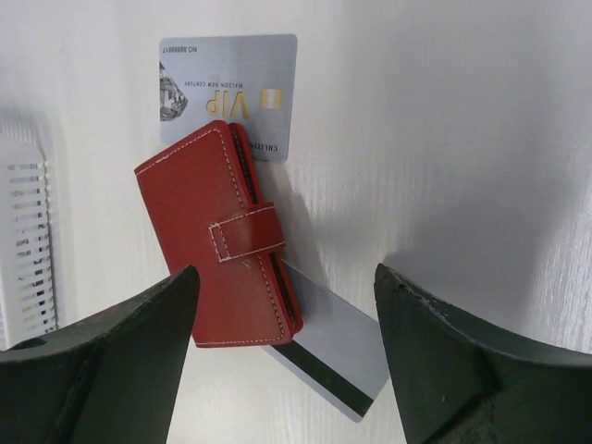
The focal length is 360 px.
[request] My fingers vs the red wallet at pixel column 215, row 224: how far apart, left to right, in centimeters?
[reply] 3.4 centimeters left
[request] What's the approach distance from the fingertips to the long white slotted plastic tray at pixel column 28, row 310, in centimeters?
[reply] 5.6 centimeters
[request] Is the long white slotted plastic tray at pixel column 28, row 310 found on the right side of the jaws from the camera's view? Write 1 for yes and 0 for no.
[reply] 0
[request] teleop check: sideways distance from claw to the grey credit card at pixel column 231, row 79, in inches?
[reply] 1.0 inches left
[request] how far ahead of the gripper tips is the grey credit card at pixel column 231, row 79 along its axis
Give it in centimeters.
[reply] 8.2 centimeters
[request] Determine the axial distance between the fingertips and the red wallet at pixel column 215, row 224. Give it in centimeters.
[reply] 2.9 centimeters
